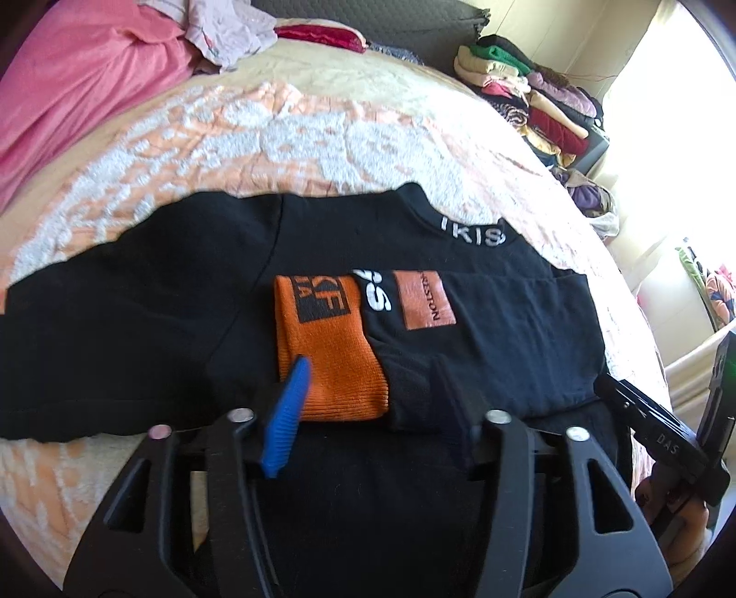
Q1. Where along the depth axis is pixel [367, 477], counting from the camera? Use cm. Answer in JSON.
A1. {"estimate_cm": 12.1}

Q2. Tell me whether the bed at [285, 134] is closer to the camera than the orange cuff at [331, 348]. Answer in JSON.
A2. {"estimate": false}

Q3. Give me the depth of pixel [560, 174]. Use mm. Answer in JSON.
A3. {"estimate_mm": 1262}

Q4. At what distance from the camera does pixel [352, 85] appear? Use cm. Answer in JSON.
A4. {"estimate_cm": 53.4}

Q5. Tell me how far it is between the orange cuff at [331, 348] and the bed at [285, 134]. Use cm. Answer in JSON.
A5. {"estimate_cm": 28.2}

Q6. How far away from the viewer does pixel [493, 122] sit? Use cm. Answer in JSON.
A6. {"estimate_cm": 77.4}

